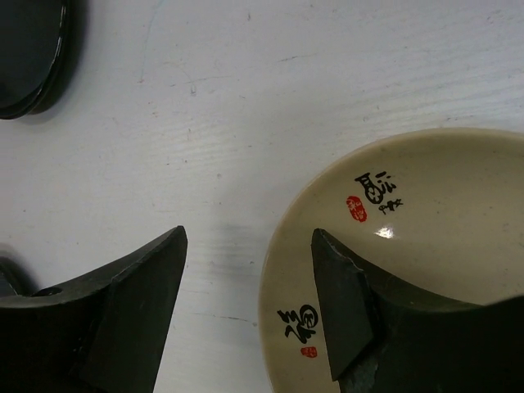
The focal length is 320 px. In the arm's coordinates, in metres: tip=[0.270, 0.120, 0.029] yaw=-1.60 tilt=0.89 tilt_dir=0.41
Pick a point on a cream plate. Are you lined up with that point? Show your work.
Cream plate: pixel (426, 204)
Where the gripper would land if it went straight down: (264, 231)
Gap right in the image ≈ 0.073 m
Gap up in the image ≈ 0.019 m
Image right, in the arm's axes = (cos(yaw), sin(yaw)) = (cos(-1.60), sin(-1.60)) = (-0.029, -1.000)
Image up, in the arm's axes = (-sin(yaw), cos(yaw)) = (1.000, -0.029)
Move = gap right × image right + gap up × image up = 0.073 × (-0.029, -1.000) + 0.019 × (1.000, -0.029) = (0.017, -0.074) m
Goal = tip + move = (0.270, 0.120) + (0.017, -0.074) = (0.287, 0.046) m
Distance to move = √(0.017² + (-0.074)²) = 0.076 m
Lined up (within 0.02 m)? 0.076 ≥ 0.02, so no
